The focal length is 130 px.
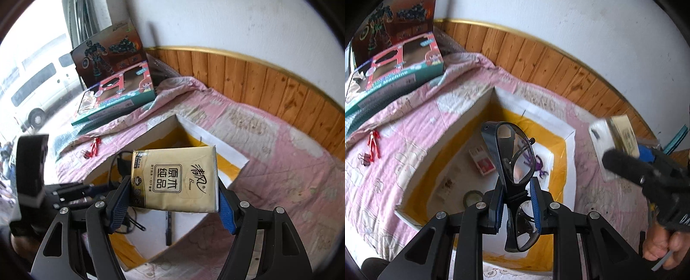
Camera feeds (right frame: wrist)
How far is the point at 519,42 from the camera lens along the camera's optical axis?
45.2cm

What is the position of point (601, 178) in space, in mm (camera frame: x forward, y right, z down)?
(419, 317, 124)

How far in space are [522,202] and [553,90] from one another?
61.6 centimetres

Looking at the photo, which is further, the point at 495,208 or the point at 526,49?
the point at 526,49

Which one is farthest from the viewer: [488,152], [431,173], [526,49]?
[526,49]

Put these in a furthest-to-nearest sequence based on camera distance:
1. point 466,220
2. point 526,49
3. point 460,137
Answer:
point 526,49, point 460,137, point 466,220

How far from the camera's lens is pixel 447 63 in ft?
1.484

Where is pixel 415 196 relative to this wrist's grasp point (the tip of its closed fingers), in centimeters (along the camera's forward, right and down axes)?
(0.9, -14.8, 3.9)

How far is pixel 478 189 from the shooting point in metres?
0.260

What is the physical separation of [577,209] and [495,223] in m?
0.335

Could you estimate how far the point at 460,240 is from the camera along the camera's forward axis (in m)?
0.048

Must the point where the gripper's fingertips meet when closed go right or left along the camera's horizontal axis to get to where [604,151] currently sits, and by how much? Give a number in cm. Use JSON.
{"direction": "right", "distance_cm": 7.1}

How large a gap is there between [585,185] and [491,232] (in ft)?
1.294

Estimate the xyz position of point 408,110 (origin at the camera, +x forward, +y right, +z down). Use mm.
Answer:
(286, -321, -105)

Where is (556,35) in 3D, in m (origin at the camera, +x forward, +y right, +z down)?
(0.395, 0.166, -0.464)

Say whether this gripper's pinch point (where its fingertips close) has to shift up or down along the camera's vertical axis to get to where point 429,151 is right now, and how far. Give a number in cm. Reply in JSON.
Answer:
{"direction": "up", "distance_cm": 2.8}

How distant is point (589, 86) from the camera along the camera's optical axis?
1.746 ft

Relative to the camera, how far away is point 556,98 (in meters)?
0.595

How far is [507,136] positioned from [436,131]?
26.3 centimetres

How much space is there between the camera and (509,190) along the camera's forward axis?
0.106 meters

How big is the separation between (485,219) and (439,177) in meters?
0.197

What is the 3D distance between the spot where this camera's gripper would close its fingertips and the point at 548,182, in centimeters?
20.7

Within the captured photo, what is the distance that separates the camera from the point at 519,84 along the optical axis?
0.563m

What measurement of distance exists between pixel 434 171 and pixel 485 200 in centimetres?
14.9

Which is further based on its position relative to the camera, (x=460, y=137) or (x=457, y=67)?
(x=457, y=67)

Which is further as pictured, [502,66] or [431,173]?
[502,66]

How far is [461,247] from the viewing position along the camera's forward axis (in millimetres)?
44
